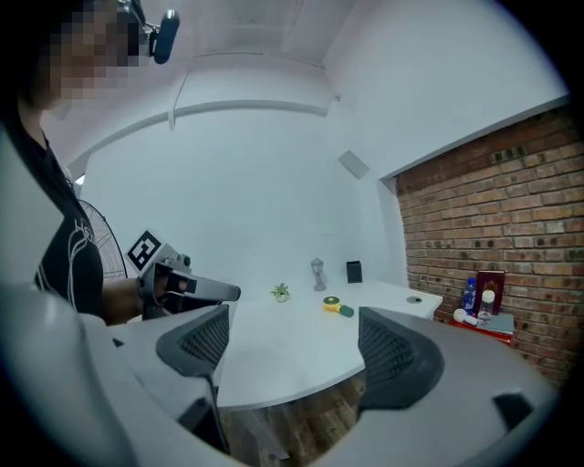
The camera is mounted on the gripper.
Can you see the table? Yes or no? Answer: Yes
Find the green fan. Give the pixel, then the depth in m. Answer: I can't tell, because I don't see any green fan.
